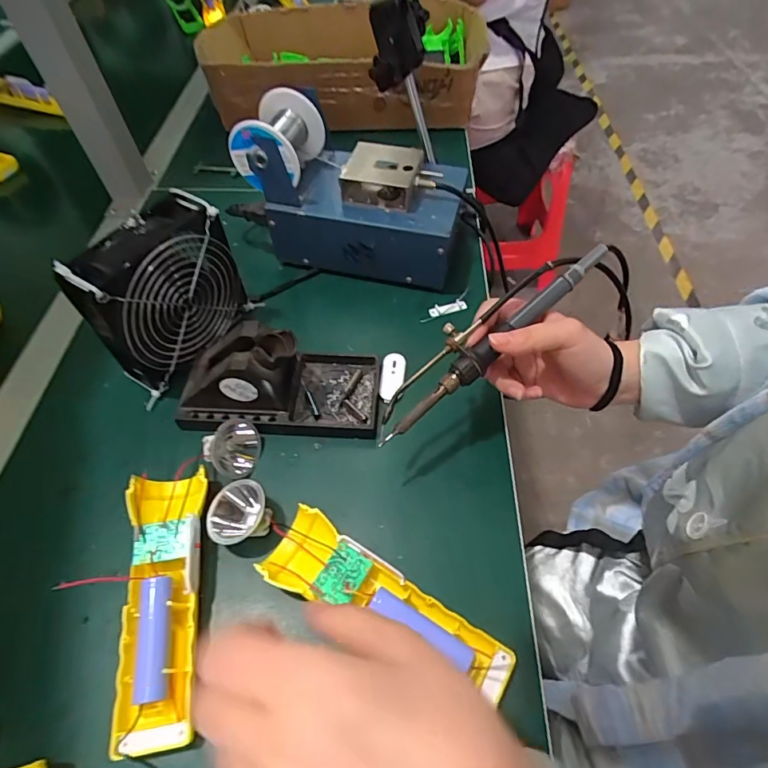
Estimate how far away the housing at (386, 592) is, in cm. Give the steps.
Endpoints: (279, 541), (512, 674)
Real size ≈ 16.7 cm
Size in the image = √((512 − 279)² + (674 − 541)²) = 268 px
Focal length ≈ 470 px
Depth = focal length × real size ÷ size in the image = 470 × 16.7 ÷ 268 = 29.3 cm
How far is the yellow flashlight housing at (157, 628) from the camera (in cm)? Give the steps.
Endpoints: (167, 481), (150, 755)
Real size ≈ 17.5 cm
Size in the image = √((167 − 150)² + (755 − 481)²) = 275 px
Depth = focal length × real size ÷ size in the image = 470 × 17.5 ÷ 275 = 29.9 cm
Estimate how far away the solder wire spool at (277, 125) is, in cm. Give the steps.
Endpoints: (315, 105), (244, 178)
Real size ≈ 9.4 cm
Size in the image = √((315 − 244)² + (178 − 105)²) = 102 px
Depth = focal length × real size ÷ size in the image = 470 × 9.4 ÷ 102 = 43.3 cm
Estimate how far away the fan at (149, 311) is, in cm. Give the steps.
Endpoints: (56, 260), (161, 398)
Real size ≈ 14.2 cm
Size in the image = √((161 − 56)² + (398 − 260)²) = 173 px
Depth = focal length × real size ÷ size in the image = 470 × 14.2 ÷ 173 = 38.6 cm
